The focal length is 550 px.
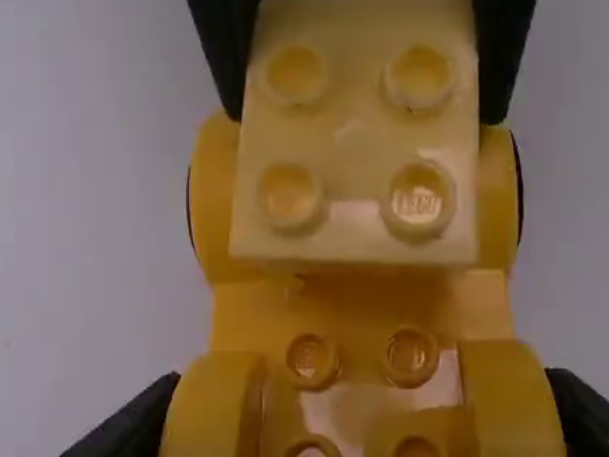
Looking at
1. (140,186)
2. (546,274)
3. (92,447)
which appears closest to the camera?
(92,447)

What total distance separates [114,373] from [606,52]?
0.133 m

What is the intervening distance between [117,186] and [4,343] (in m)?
0.039

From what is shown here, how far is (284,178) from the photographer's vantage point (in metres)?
0.075

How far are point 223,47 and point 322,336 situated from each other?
1.79 inches

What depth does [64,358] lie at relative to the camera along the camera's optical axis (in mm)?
116

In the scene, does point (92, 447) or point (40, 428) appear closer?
point (92, 447)

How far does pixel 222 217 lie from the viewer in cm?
9.4

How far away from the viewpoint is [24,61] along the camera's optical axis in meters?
0.148

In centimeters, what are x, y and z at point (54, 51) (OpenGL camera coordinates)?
(-6.5, 4.6, -14.8)

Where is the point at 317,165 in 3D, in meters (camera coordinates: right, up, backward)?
(0.002, 0.008, -0.074)

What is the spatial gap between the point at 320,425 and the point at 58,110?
103 mm

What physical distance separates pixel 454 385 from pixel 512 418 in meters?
0.013

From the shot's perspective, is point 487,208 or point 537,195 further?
point 537,195

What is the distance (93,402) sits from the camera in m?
0.111

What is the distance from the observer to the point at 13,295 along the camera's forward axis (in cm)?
12.3

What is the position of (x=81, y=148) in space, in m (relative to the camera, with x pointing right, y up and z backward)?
(-0.052, 0.019, -0.135)

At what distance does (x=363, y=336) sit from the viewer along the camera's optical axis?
8.8cm

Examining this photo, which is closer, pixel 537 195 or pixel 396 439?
pixel 396 439

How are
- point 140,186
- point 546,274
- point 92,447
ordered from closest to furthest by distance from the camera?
point 92,447 → point 546,274 → point 140,186

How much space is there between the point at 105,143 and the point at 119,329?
4.6cm

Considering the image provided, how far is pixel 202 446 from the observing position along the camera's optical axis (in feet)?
0.240

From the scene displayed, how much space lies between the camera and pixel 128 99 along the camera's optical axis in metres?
0.139
